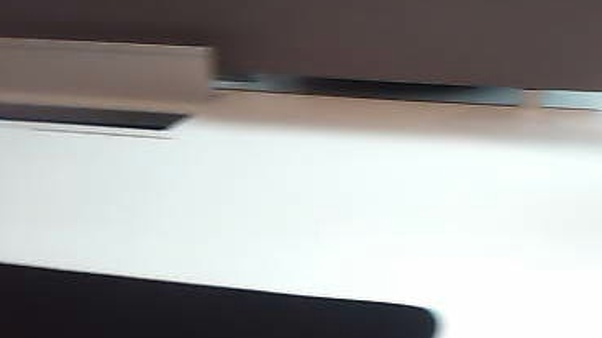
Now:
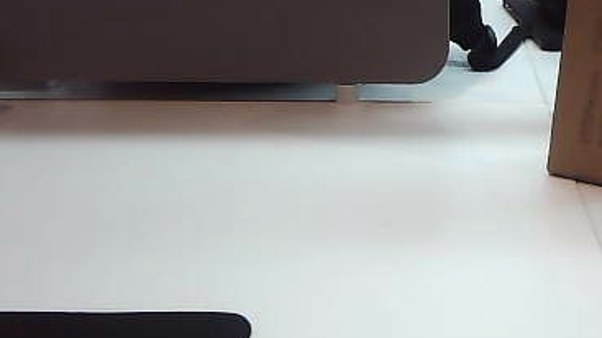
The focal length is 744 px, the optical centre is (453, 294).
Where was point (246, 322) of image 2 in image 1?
[434, 317]
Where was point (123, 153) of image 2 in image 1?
[322, 145]
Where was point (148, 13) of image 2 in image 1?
[353, 14]
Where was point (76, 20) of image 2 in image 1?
[288, 18]
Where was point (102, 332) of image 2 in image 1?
[305, 312]
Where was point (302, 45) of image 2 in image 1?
[494, 49]
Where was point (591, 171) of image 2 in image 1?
out of view
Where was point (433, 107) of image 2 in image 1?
out of view
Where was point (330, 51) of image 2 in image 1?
[520, 56]
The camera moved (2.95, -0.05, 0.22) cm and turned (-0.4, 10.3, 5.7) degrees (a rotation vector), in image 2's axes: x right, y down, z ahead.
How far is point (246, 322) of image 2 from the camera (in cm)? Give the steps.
Same point in image 1: (434, 317)
Lens distortion: small
With the camera's turn undone = (434, 317) rotated by (0.4, -10.3, -5.7) degrees = (301, 321)
Parallax in x = 301 − 246 = 55 px
Pixels from centre = 301 − 453 = -152 px
Depth = (focal length × move right − pixels from centre × move ahead) ÷ parallax = (744 × 2.95 − (-152) × 0.22) ÷ 55 = (2194.8 − (-33.44)) ÷ 55 = 2228.24 ÷ 55 = 40.5 cm
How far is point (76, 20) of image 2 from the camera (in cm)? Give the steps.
Same point in image 1: (288, 18)
Lens distortion: small
With the camera's turn undone = (288, 18) rotated by (0.4, -10.3, -5.7) degrees = (110, 20)
Parallax in x = 110 − 76 = 34 px
Pixels from centre = 110 − 453 = -343 px
Depth = (focal length × move right − pixels from centre × move ahead) ÷ parallax = (744 × 2.95 − (-343) × 0.22) ÷ 34 = (2194.8 − (-75.46)) ÷ 34 = 2270.26 ÷ 34 = 66.8 cm
